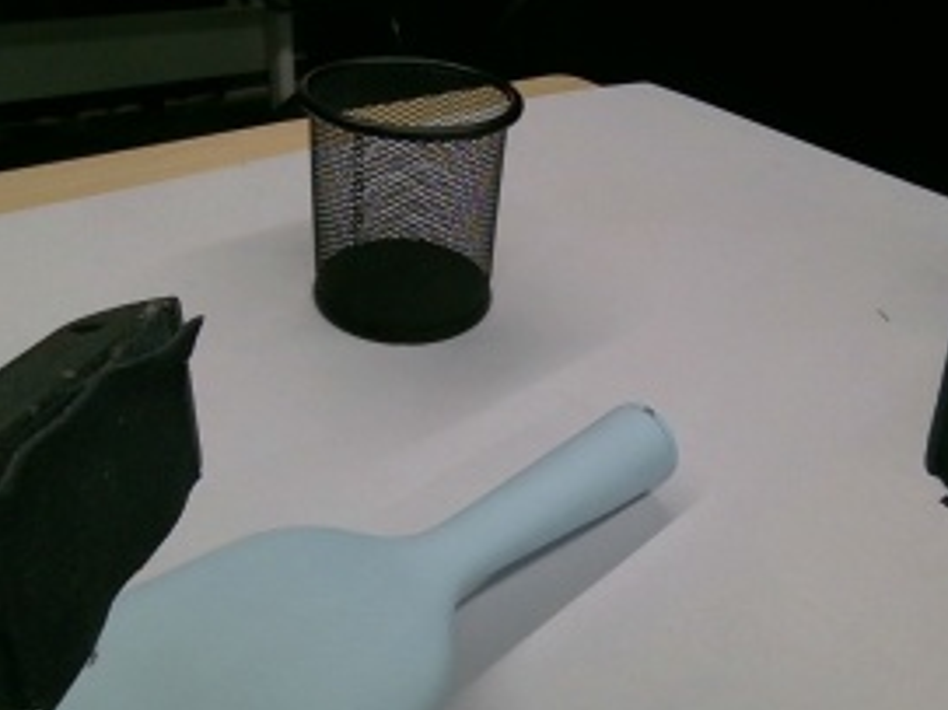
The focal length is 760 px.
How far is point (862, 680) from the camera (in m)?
0.222
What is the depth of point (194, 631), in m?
0.174
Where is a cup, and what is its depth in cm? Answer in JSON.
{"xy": [418, 267], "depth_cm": 31.2}
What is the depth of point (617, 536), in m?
0.256
